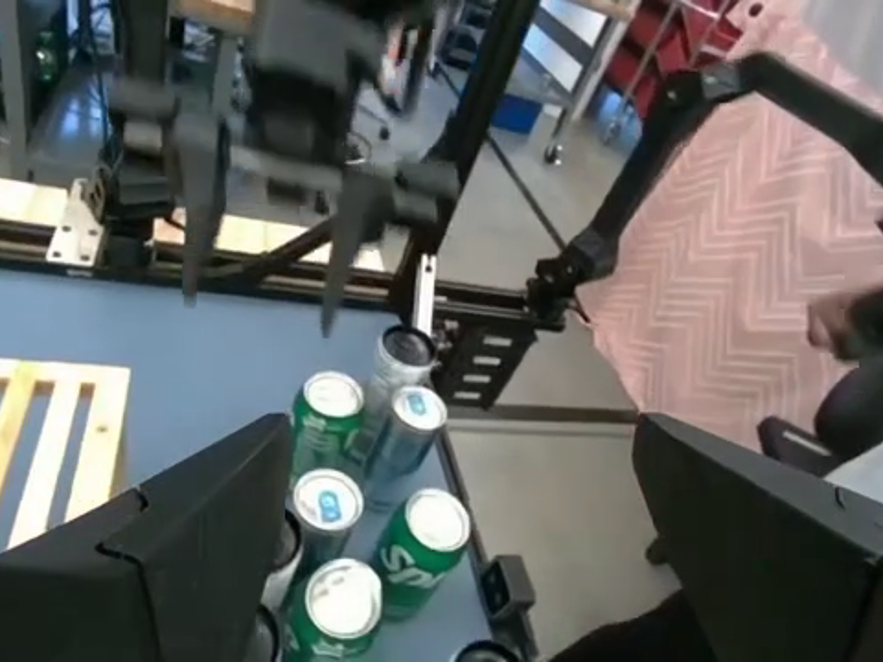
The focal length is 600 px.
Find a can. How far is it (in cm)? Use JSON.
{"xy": [335, 613], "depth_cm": 39.7}
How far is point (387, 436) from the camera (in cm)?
55.3
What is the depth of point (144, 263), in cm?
75.8
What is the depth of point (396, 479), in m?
0.566
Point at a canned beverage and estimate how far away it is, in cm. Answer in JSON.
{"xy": [429, 526], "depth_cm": 47.1}
